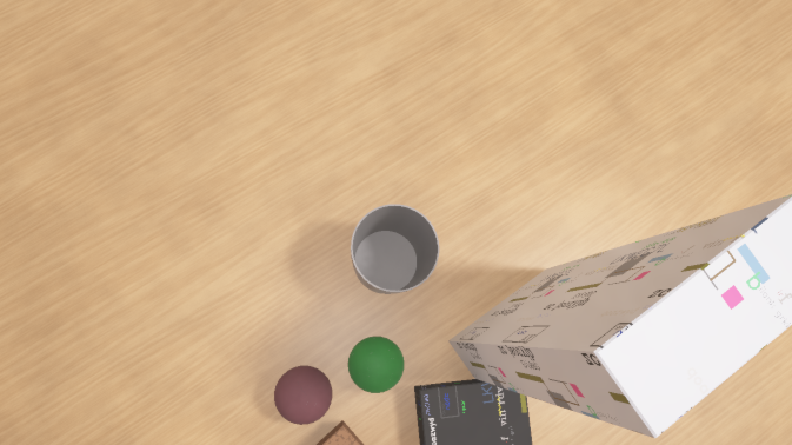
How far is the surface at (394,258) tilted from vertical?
90°
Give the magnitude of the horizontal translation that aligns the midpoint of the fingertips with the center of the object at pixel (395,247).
107mm
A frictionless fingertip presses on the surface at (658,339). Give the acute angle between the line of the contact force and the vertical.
0°
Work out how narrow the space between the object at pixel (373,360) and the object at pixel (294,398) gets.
15mm
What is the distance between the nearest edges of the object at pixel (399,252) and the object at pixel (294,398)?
66mm
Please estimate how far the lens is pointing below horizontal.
77°
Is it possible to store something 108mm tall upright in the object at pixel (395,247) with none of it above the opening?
no
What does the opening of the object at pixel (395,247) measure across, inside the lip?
54mm
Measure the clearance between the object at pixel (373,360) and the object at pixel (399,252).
30mm
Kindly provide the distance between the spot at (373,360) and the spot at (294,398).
57mm
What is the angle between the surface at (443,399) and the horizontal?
0°
